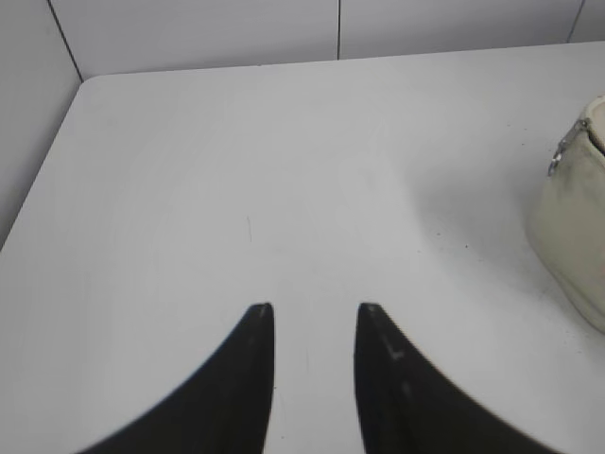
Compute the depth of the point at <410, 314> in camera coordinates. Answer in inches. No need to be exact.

That's 16 in.

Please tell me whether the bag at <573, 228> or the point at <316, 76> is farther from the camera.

The point at <316, 76> is more distant.

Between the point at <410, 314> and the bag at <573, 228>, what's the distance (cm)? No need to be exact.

It comes to 15 cm.

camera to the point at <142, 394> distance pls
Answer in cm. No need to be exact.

That's 36 cm.

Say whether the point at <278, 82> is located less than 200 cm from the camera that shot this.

yes

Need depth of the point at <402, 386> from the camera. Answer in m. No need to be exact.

Approximately 0.08 m.

